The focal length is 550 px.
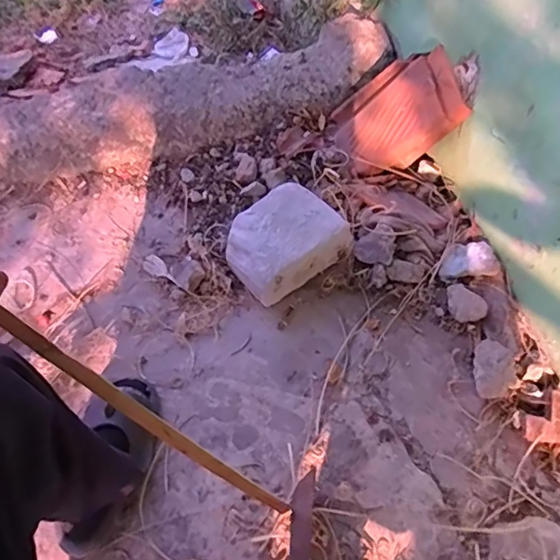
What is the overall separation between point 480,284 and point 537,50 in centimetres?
44.3

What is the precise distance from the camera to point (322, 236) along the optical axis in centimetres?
111.6

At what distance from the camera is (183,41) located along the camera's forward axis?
242.1 centimetres

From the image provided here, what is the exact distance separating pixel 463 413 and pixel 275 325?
15.50 inches

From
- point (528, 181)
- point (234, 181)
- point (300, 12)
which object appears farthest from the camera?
point (300, 12)

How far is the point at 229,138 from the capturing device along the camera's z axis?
55.20 inches

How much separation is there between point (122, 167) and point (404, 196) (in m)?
0.68

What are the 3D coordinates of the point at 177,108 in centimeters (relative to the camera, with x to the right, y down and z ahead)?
(-25.8, -43.0, 137.4)

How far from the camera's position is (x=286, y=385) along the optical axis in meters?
1.03

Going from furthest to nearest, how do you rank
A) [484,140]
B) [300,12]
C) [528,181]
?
[300,12] > [484,140] > [528,181]

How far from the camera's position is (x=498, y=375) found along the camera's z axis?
100.3 cm

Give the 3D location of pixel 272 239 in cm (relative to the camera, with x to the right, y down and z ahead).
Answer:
(-1.5, -8.3, 111.8)

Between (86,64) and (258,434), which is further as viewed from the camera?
(86,64)

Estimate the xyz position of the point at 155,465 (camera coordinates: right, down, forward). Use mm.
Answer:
(-210, 312, 919)

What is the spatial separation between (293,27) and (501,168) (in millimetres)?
1417

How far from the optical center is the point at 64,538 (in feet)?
2.72

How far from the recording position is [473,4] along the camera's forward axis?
1073 mm

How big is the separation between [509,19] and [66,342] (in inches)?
39.36

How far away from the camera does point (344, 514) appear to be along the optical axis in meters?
0.88

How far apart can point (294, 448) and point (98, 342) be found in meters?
0.43

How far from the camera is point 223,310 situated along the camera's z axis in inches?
44.26

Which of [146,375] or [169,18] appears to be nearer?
[146,375]

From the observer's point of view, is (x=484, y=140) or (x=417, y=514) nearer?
(x=417, y=514)
